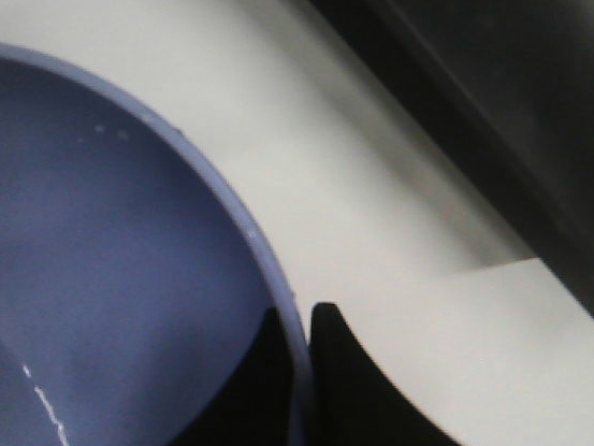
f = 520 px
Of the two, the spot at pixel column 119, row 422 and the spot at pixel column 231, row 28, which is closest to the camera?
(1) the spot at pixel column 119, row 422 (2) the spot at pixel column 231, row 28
1
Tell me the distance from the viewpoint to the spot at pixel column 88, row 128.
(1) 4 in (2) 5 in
2
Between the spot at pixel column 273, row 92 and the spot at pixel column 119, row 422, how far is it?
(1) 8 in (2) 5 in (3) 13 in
1
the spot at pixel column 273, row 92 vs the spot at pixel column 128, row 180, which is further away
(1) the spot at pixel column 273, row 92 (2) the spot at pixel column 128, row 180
1
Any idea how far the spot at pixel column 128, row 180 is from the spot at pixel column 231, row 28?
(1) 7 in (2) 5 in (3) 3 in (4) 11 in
1
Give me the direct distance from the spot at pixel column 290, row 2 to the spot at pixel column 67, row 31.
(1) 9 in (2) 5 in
2
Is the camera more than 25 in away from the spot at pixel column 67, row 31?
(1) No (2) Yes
1
